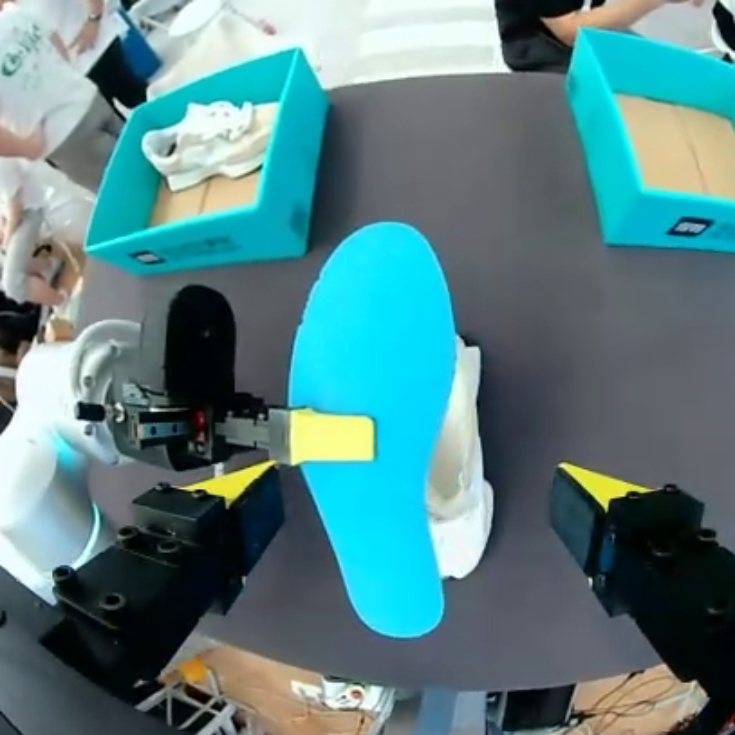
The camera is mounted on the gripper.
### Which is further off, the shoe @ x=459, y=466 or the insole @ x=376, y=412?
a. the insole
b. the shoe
b.

